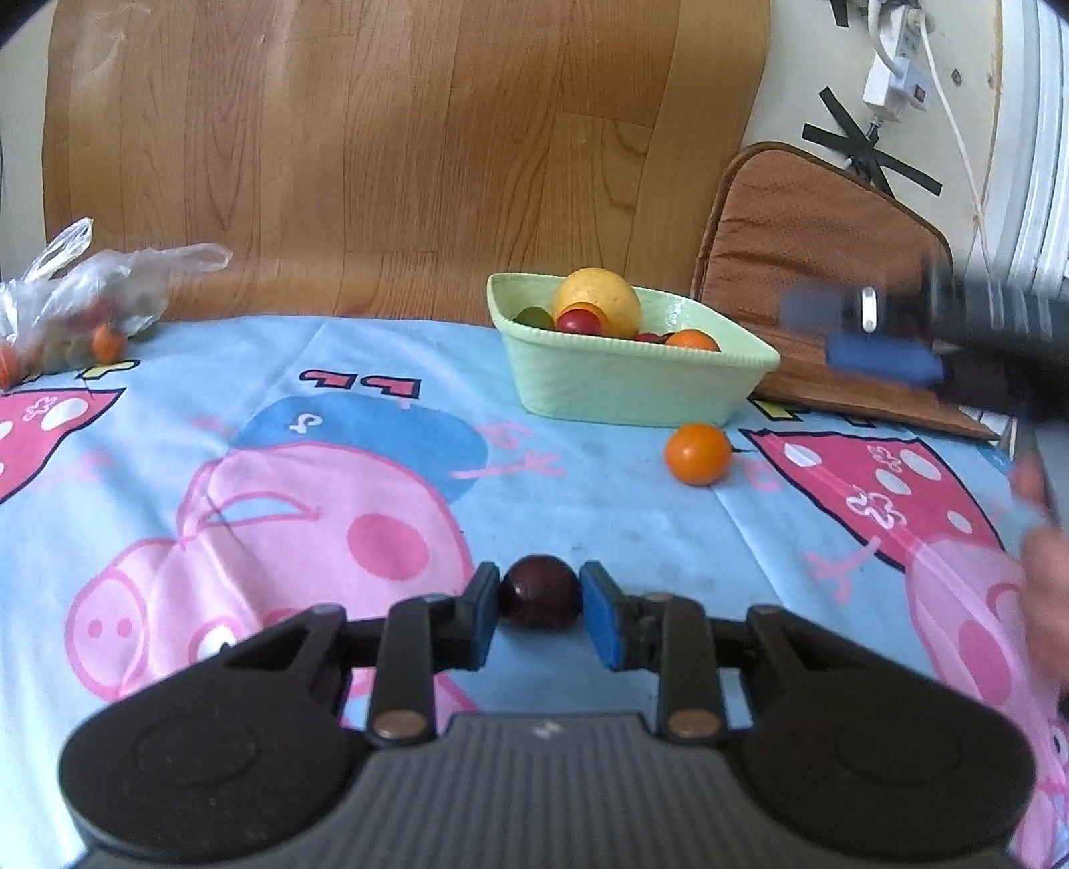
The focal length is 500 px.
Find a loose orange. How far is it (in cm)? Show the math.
Location: (697, 453)
Edge pixels: (697, 424), (697, 486)
Size in the image = 486 - 424 = 62 px
True size ≈ 3.1 cm
Distance from the camera = focal length * true size / size in the image = 500 * 3.1 / 62 = 25.0 cm
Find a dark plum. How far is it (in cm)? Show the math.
Location: (540, 592)
Edge pixels: (538, 630), (543, 555)
Size in the image = sqrt((543 - 538)^2 + (630 - 555)^2) = 75 px
True size ≈ 2.3 cm
Distance from the camera = focal length * true size / size in the image = 500 * 2.3 / 75 = 15.3 cm
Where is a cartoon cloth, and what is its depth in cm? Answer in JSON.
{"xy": [201, 415], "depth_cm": 22.8}
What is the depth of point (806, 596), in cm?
18.1
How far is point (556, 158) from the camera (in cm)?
38.0
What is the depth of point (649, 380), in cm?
25.8
